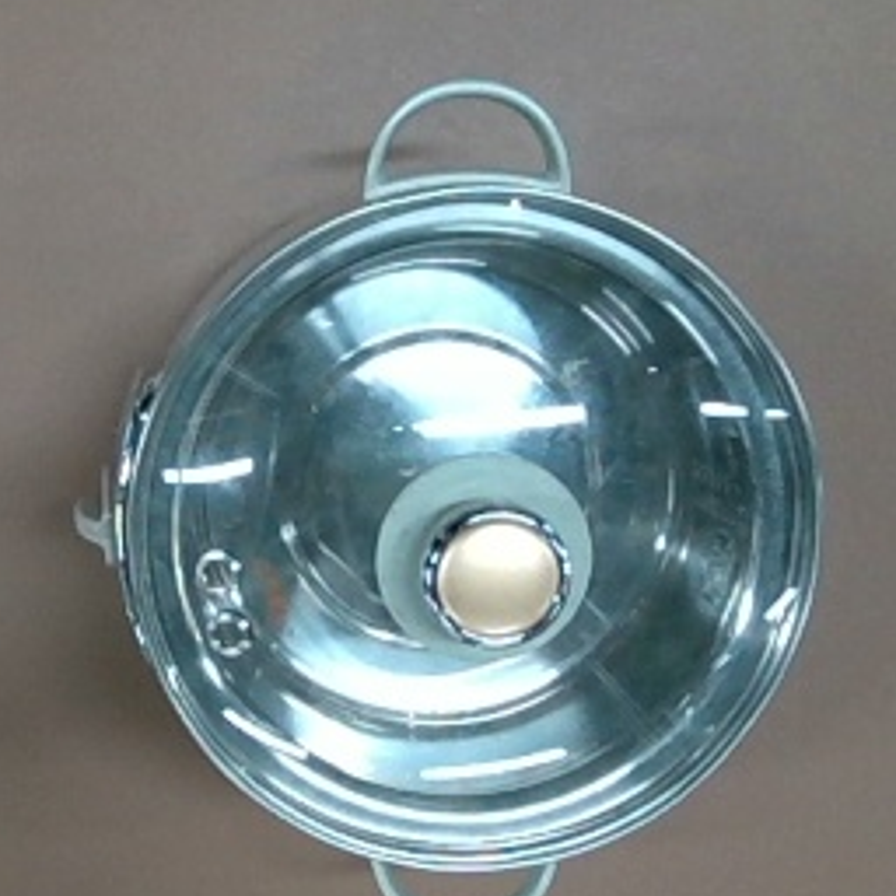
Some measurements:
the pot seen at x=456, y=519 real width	10 inches
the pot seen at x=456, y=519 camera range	17 inches
